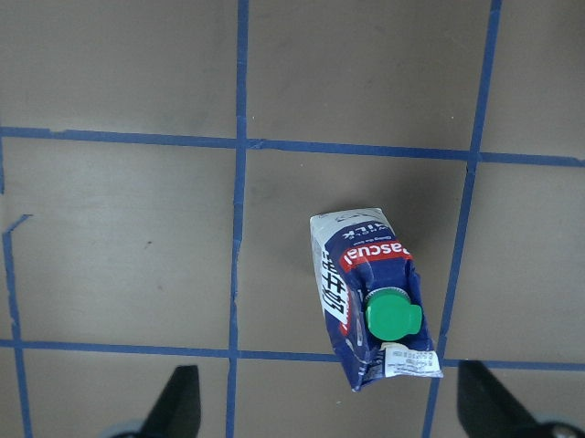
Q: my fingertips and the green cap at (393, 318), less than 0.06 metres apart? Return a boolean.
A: false
